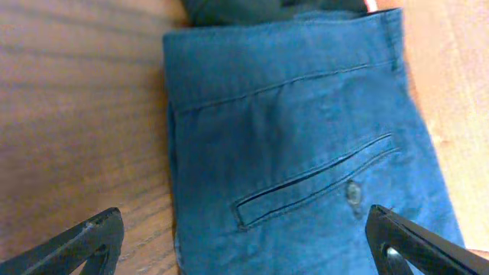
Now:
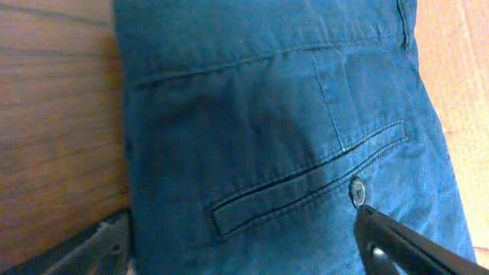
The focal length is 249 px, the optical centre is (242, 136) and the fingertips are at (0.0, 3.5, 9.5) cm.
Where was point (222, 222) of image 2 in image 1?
[245, 215]
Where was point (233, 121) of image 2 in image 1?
[252, 136]
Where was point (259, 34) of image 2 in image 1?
[271, 69]
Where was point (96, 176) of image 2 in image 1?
[149, 179]
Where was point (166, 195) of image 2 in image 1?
[203, 194]
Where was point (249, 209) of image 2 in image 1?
[265, 206]
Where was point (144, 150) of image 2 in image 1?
[186, 159]
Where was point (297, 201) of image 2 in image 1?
[303, 199]
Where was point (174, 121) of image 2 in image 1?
[207, 137]
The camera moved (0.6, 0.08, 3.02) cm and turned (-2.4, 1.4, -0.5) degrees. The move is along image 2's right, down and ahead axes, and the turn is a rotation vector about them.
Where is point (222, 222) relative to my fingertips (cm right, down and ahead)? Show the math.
Same point in image 1: (245, 215)
Lens distortion: small
Without the rotation = (245, 215) rotated by (2.4, -1.4, 0.5) degrees = (238, 204)
Parallax in y = 204 - 222 = -18 px
Pixels from centre = 204 - 136 = 68 px
Depth = (focal length · move down - pixels from centre · move ahead) / parallax = (249 · 0.08 - 68 · 3.02) / (-18) = (19.92 - 205.36) / (-18) = -185.44 / (-18) = 10.3 cm
Right of the camera = (x - centre x) · depth / focal length = (222 - 242) · 10.3 / 249 = -0.8 cm
Down from the camera = (y - centre y) · depth / focal length = (222 - 136) · 10.3 / 249 = 3.6 cm
Offset = (right, down, depth) - fingertips = (-0.8, 3.6, 10.3) - (0.0, 3.5, 9.5) = (-0.8, 0.1, 0.8) cm
Between the fingers? maybe
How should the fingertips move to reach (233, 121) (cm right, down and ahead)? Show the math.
Same point in image 1: (252, 136)
Lens distortion: small
Without the rotation = (252, 136) rotated by (2.4, -1.4, 0.5) degrees = (246, 126)
Parallax in x = 246 - 233 = 13 px
Pixels from centre = 246 - 242 = 4 px
Depth = (focal length · move right - pixels from centre · move ahead) / parallax = (249 · 0.6 - 4 · 3.02) / 13 = (149.4 - 12.08) / 13 = 137.32 / 13 = 10.6 cm
Right of the camera = (x - centre x) · depth / focal length = (233 - 242) · 10.6 / 249 = -0.4 cm
Down from the camera = (y - centre y) · depth / focal length = (121 - 136) · 10.6 / 249 = -0.6 cm
Offset = (right, down, depth) - fingertips = (-0.4, -0.6, 10.6) - (0.0, 3.5, 9.5) = (-0.4, -4.1, 1.1) cm
Between the fingers? no
